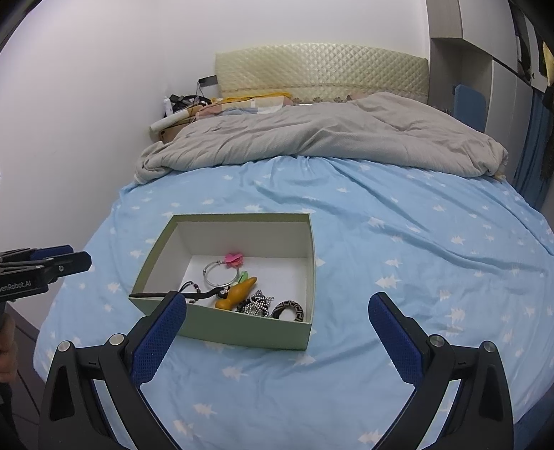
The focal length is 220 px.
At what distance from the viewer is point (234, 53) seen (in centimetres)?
133.2

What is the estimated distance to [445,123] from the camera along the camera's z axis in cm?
73.0

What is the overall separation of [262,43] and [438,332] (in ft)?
6.494

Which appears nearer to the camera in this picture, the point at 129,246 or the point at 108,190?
the point at 129,246

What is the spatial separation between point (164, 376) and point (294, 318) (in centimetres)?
23.0

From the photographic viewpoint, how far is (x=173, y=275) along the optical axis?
35.8 centimetres

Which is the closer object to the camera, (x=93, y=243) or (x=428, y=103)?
(x=93, y=243)

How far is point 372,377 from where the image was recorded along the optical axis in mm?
226

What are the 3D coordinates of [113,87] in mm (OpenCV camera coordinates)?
(-1014, -866, 871)

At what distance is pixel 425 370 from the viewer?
0.047 metres

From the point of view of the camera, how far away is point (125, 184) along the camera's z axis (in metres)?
1.170

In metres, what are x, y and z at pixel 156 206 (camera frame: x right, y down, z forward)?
(-0.368, -0.057, 0.597)

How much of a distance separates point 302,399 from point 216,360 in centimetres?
13.4

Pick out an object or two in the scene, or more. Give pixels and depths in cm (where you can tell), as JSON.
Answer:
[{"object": "bead chain", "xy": [257, 303]}, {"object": "patterned ring", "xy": [289, 310]}, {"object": "pale green open box", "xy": [153, 253], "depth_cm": 30.3}, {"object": "silver bangle", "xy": [220, 273]}]

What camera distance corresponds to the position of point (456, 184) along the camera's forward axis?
54.8 cm

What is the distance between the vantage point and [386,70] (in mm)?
1242

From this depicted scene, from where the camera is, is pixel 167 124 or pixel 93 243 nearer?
pixel 93 243

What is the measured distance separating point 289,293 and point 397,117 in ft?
3.334
